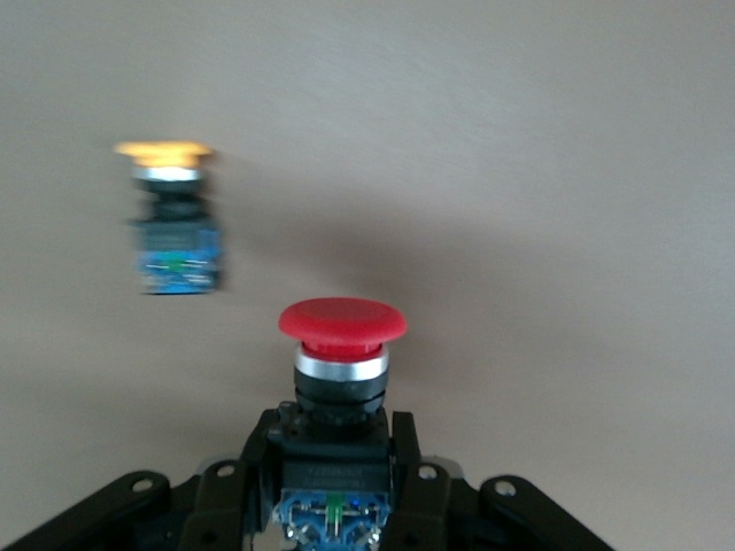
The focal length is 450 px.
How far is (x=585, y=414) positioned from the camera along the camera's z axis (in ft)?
0.93

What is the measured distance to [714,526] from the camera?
301 millimetres

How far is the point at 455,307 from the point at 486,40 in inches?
5.73

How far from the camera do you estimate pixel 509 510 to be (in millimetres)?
101

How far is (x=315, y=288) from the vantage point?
0.26m

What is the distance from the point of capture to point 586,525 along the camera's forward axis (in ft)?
0.99

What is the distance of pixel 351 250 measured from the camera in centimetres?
25.7

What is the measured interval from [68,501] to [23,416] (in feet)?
0.22

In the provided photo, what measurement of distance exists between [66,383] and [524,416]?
0.29 meters

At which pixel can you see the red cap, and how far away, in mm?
[342,323], 138 mm

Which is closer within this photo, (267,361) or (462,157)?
(462,157)

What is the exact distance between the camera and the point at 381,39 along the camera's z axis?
0.752 ft

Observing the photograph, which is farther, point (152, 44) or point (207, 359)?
point (207, 359)

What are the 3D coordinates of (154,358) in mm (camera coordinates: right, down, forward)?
(-135, 51, 276)

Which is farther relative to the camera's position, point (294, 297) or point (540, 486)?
point (540, 486)

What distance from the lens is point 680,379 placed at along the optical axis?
0.902 feet

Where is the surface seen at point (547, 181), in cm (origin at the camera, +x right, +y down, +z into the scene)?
(9.8, -5.3, 24.6)

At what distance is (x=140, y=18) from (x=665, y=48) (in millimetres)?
273
